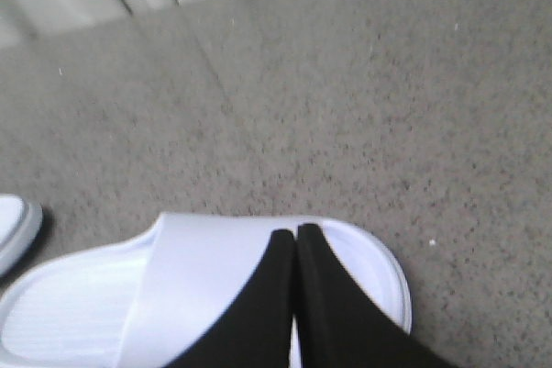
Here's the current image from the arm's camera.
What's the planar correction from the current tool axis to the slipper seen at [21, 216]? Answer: left 18.6 centimetres, down 8.8 centimetres
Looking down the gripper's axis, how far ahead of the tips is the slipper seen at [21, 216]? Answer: 17.5 centimetres
